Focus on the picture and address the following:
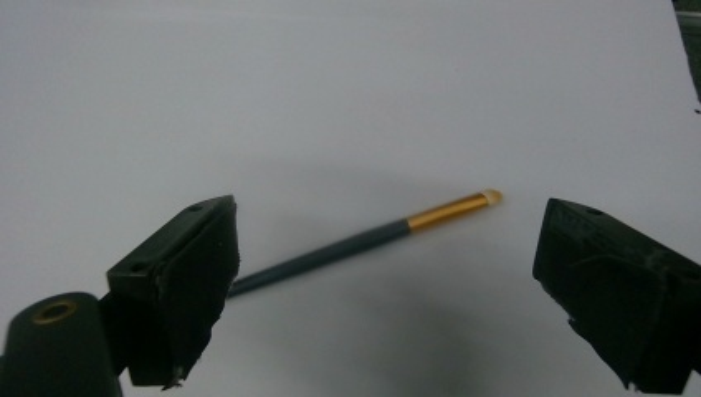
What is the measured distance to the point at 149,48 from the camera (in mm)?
236

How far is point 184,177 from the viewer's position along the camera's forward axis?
186 millimetres

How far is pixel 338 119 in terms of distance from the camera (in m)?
0.19

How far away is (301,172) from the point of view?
181 mm

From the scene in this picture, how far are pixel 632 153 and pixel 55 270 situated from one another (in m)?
0.28

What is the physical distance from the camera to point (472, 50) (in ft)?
0.68

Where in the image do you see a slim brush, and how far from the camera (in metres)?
(372,239), 0.160 metres

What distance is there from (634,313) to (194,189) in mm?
177

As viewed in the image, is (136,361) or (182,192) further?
(182,192)

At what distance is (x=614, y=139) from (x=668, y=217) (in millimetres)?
42

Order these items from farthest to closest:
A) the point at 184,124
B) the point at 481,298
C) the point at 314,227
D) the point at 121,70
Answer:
the point at 121,70, the point at 184,124, the point at 314,227, the point at 481,298

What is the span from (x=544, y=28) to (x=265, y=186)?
185 mm

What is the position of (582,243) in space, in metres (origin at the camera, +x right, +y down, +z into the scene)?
(0.050, 0.010, 0.077)

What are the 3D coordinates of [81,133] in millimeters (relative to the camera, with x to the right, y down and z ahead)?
(-156, -38, 207)

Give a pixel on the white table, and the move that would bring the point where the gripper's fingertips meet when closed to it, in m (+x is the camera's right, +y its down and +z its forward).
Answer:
[331, 81], offset (-0.019, -0.073, 0.094)

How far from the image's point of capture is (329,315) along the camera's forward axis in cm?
14.8

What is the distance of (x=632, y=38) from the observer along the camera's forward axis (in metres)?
0.20

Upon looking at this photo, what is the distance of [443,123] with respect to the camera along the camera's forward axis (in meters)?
0.19

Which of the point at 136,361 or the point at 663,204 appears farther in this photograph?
the point at 663,204
